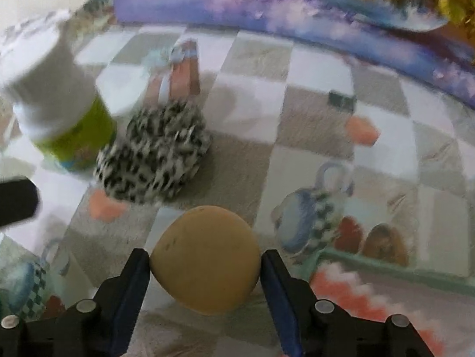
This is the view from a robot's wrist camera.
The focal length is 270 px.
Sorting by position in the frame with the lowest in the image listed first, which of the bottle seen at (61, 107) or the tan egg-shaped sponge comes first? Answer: The tan egg-shaped sponge.
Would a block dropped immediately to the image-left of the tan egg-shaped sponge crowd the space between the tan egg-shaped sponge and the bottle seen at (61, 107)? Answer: Yes.
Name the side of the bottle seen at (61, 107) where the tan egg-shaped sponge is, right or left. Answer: Right.
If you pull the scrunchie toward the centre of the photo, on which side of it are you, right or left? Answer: Right.
